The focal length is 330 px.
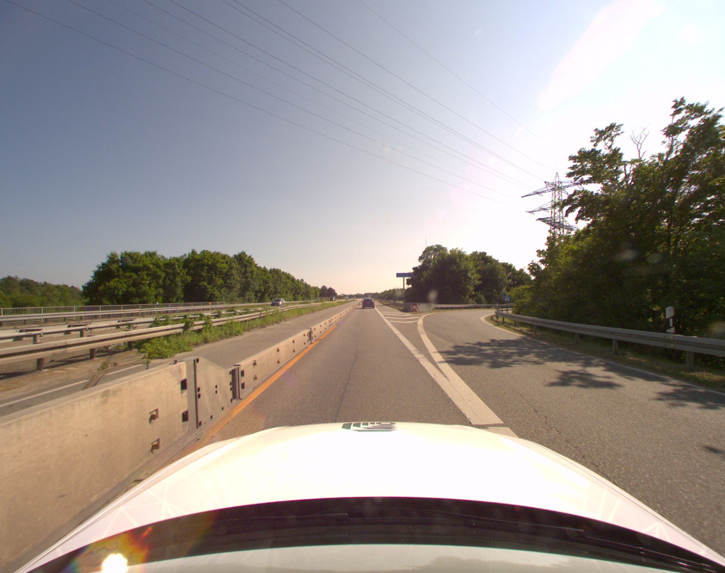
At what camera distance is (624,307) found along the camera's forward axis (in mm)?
12288

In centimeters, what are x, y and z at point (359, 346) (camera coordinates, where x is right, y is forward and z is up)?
(-10, 1064, -193)

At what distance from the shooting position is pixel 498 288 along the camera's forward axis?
67049 millimetres

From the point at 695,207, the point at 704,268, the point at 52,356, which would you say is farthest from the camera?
the point at 695,207

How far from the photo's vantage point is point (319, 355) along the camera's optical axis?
29.6 feet

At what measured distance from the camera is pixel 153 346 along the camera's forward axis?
380 inches

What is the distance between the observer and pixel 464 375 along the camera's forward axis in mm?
6401

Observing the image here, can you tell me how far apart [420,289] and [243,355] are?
58981 mm

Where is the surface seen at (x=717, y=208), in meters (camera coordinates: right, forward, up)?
(14.92, 13.87, 3.22)

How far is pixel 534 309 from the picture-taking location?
2216 centimetres

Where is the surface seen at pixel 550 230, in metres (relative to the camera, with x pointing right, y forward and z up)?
(13.83, 24.27, 4.02)

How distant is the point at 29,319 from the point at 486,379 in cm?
2738

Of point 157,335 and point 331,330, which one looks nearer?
point 157,335

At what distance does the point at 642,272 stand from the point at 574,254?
340 cm

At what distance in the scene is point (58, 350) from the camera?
714cm

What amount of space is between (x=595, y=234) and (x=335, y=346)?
1797cm

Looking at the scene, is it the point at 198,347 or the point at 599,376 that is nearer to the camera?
the point at 599,376

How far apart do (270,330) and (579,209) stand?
16508 millimetres

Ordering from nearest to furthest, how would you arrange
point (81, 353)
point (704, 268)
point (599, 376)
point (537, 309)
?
point (599, 376) → point (81, 353) → point (704, 268) → point (537, 309)

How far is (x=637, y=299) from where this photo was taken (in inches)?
494

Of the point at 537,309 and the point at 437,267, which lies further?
the point at 437,267

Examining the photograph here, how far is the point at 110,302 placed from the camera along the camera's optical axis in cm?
3362

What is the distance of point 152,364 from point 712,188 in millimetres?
18810
